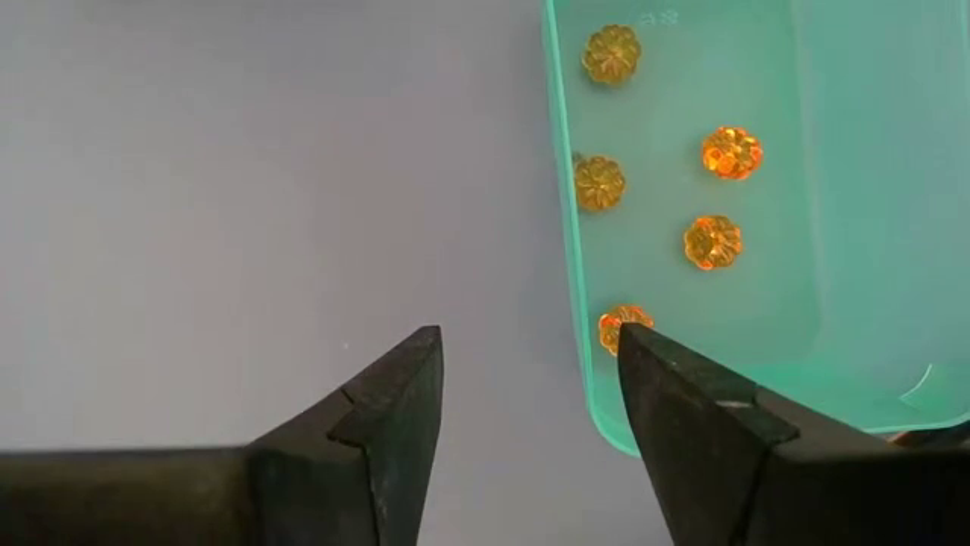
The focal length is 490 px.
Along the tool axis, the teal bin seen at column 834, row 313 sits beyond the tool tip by 0.09 m.
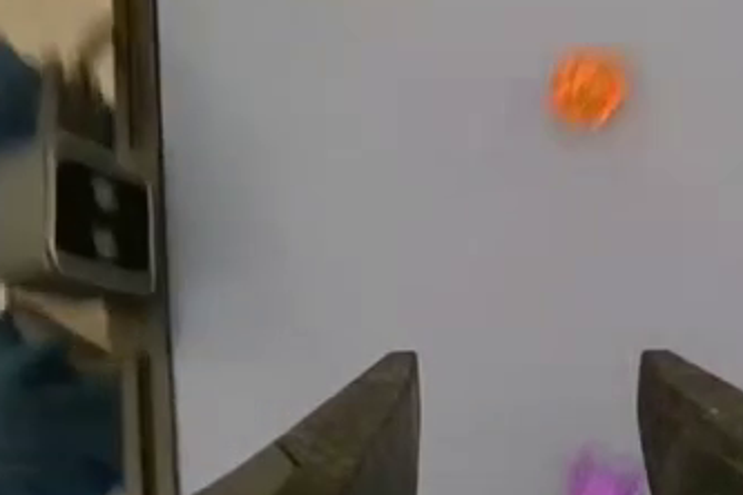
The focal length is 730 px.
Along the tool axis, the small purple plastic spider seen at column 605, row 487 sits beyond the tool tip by 0.08 m.
